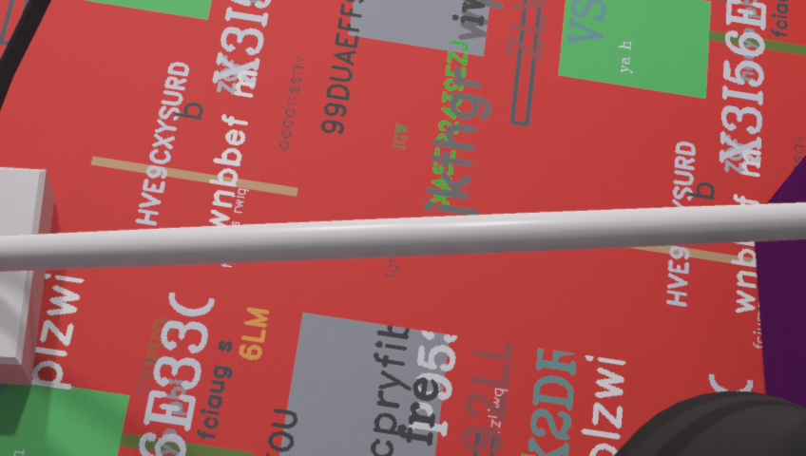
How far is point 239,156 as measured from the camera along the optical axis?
23.23 inches

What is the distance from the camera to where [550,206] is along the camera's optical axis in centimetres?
59.4

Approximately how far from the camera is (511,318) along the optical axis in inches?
22.62

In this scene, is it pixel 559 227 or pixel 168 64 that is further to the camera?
pixel 168 64

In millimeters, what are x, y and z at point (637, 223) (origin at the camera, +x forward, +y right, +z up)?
(335, 53, 1)

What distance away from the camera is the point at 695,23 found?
63.4cm

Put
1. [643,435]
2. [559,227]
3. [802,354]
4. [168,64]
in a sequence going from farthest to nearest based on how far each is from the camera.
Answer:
[168,64] → [802,354] → [643,435] → [559,227]

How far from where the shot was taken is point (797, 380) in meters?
0.536

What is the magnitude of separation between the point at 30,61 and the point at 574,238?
13.10 inches

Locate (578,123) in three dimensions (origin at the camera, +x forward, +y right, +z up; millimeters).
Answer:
(610, 72, 43)

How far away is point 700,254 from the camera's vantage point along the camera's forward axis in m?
0.593

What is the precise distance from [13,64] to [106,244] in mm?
158

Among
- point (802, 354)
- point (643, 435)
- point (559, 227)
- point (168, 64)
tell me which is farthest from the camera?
point (168, 64)

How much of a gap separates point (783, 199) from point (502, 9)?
146 mm

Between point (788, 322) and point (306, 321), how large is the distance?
18.1 centimetres

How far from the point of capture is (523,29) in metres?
0.625

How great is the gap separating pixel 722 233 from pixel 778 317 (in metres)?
0.231

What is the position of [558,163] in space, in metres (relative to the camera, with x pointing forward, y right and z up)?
(0.602, 0.063, 0.026)

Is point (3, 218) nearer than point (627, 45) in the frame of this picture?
Yes

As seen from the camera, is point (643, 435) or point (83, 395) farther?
point (83, 395)

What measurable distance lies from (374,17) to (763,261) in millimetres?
188

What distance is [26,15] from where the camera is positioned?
471 millimetres

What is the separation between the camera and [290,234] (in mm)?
334
